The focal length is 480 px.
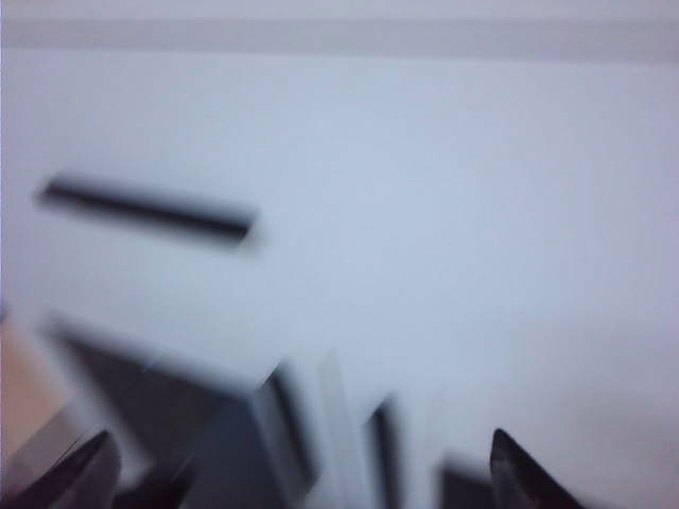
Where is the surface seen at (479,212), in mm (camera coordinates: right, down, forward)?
(51, -15, 184)

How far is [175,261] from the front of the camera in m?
0.300

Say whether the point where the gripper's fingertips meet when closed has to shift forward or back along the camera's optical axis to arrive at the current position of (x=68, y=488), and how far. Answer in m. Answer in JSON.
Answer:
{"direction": "back", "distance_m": 0.021}

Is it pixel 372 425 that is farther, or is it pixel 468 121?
pixel 372 425

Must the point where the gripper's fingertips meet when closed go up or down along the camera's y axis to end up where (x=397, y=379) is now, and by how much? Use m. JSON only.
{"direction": "down", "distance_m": 0.035}

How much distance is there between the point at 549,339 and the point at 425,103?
0.372 feet

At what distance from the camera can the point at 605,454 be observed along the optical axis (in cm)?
23.4

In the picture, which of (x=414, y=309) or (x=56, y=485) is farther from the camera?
(x=414, y=309)

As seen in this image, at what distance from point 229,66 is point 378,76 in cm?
6.5

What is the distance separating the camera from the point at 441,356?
247mm

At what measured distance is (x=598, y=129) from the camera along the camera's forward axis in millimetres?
147

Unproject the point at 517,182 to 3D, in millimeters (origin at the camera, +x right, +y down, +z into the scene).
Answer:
(60, -25, 169)

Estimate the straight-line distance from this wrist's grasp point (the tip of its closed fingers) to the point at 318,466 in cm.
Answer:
32.9

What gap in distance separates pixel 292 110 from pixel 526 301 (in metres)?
0.123

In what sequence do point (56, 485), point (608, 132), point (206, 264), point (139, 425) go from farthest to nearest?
point (139, 425)
point (206, 264)
point (608, 132)
point (56, 485)

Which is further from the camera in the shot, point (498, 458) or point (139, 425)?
point (139, 425)

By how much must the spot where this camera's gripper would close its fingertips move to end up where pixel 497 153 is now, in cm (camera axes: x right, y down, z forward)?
(6.1, -7.2, 7.1)

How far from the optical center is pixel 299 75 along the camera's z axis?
0.604ft

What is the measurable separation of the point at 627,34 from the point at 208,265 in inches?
9.17

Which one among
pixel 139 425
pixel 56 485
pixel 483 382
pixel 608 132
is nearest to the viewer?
pixel 56 485

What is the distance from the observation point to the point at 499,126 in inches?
6.34

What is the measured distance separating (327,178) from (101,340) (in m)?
0.325

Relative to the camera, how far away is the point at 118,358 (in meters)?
0.439

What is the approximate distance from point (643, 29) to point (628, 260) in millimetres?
76

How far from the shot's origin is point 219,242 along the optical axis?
26.9 centimetres

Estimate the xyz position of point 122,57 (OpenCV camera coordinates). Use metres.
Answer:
(-0.100, -0.087, 0.217)

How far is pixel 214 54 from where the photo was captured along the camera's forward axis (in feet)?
0.640
